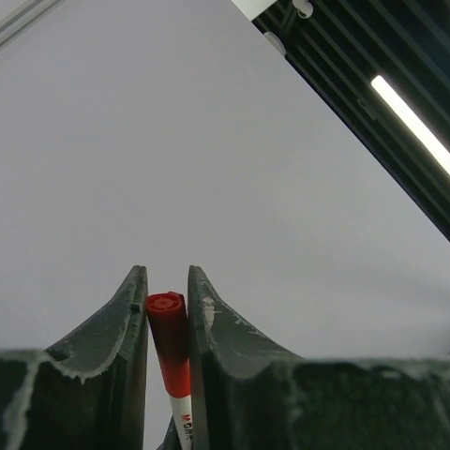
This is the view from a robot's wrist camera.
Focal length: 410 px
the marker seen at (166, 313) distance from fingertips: 25 mm.
